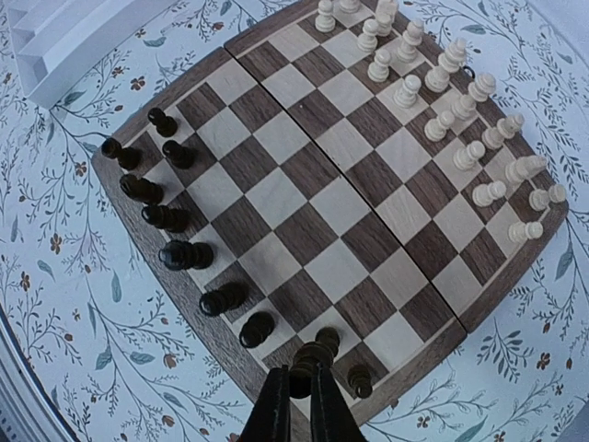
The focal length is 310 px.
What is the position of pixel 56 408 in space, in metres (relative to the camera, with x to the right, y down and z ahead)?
(-0.239, 0.189, 0.209)

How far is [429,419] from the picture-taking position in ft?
0.652

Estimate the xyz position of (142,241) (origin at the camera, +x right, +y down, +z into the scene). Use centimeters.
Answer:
(-10.9, 1.6, 20.4)

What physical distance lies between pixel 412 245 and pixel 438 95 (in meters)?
0.117

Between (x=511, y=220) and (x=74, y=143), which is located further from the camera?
(x=74, y=143)

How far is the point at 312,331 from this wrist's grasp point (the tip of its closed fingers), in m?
0.099

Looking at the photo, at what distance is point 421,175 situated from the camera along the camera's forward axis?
201mm

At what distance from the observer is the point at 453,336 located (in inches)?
7.24

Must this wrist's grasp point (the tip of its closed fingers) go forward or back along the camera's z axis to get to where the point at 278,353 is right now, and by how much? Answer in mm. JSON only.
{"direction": "forward", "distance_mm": 96}

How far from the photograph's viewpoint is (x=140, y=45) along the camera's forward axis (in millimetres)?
258

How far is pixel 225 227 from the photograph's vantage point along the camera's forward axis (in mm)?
202

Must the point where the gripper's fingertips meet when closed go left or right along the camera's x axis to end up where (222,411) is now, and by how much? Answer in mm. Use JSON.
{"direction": "left", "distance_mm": 58}

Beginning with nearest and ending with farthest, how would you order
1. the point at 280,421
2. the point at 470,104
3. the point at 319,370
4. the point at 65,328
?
the point at 280,421 → the point at 319,370 → the point at 470,104 → the point at 65,328

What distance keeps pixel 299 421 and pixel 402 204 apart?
16.1 cm

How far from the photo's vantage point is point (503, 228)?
0.632ft

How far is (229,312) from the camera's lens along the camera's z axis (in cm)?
19.4

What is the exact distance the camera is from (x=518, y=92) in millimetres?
234

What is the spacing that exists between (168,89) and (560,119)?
36.8 centimetres

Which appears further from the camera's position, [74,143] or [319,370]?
[74,143]

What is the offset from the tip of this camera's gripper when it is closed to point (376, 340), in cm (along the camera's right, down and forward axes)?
(5.1, 2.6, 9.4)

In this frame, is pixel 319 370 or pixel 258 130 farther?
pixel 258 130

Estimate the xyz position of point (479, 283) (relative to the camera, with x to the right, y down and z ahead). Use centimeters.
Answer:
(12.6, 4.4, 18.8)

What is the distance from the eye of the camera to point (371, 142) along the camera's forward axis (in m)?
0.205

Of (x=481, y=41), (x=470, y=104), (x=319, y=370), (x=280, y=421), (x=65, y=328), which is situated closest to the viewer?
(x=280, y=421)

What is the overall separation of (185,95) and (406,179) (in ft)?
0.568

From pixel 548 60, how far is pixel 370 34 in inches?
9.16

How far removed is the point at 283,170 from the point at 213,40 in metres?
0.157
